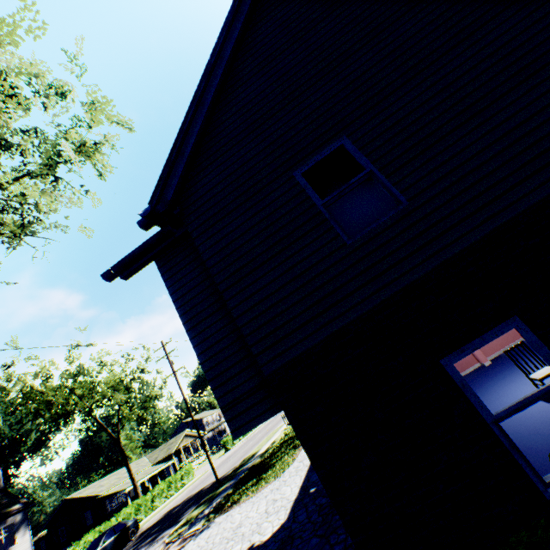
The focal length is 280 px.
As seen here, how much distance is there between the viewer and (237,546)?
8.92m

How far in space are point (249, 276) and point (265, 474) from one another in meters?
15.5

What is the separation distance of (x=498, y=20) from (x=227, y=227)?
529cm

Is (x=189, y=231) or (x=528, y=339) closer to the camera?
(x=528, y=339)

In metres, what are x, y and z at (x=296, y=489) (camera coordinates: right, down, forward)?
(0.81, 8.27, 10.60)

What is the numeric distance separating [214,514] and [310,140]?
17766mm

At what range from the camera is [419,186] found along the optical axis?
3986 mm

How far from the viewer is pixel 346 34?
498 centimetres

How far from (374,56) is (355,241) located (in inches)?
132

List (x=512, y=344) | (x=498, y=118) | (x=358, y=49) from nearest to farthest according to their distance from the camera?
(x=498, y=118) → (x=358, y=49) → (x=512, y=344)

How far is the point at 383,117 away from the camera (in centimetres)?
440

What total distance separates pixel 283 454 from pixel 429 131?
63.0 feet

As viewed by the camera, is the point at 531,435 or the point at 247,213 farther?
the point at 531,435

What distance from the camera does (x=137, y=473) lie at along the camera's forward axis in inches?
1735

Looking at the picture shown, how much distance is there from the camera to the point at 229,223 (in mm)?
4789

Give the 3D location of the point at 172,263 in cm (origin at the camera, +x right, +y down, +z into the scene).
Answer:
(-209, -24, 561)

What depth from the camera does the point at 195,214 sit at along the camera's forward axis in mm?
5043

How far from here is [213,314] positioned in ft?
16.6

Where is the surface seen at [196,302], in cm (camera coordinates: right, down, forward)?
(-150, 52, 523)

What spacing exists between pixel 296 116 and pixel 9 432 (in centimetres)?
7588

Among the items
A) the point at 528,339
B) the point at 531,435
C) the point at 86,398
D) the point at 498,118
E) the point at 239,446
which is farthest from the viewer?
the point at 239,446

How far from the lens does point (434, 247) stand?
3.74 m

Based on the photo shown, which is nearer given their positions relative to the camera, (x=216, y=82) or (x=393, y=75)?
(x=393, y=75)
